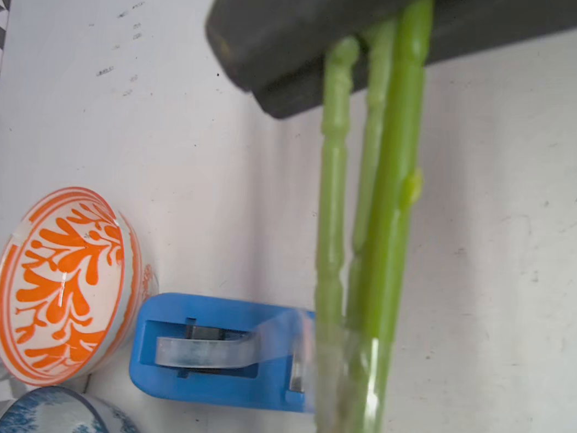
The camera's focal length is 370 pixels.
Question: What's the 3D distance pixel column 498, row 261 to pixel column 264, row 195 in inches? Return JSON.
Answer: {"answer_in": 5.8}

Question: What's the 3D distance pixel column 23, row 312 to pixel column 489, row 296 in inches? Return JSON.
Answer: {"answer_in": 11.5}

Question: What's the 3D distance pixel column 1, row 203 to pixel column 289, row 422 in inches? Return JSON.
Answer: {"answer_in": 14.1}

